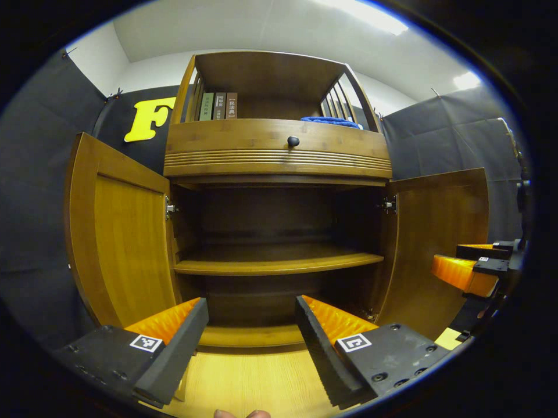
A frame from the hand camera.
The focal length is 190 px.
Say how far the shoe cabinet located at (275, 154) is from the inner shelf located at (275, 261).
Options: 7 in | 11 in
11 in
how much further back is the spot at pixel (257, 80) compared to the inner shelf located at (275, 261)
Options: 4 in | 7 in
7 in
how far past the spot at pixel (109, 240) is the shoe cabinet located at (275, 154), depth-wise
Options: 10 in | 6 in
10 in
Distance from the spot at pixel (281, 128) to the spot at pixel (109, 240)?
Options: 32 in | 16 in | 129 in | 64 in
16 in
